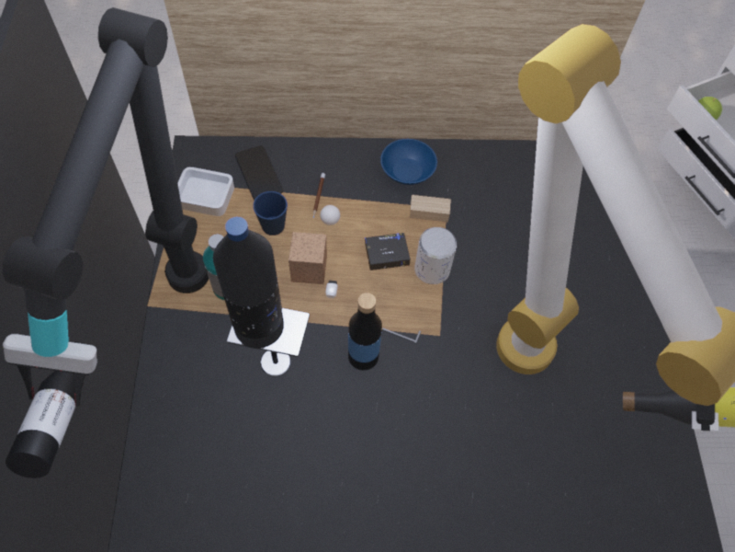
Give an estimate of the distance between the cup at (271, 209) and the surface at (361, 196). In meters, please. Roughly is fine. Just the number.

0.2

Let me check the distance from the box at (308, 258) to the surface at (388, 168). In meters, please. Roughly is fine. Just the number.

0.3

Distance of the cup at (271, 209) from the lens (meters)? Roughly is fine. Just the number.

1.5

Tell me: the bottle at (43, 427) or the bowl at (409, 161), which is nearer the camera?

bottle

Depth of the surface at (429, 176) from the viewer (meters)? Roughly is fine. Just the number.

1.6

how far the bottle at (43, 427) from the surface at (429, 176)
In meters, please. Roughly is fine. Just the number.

0.9

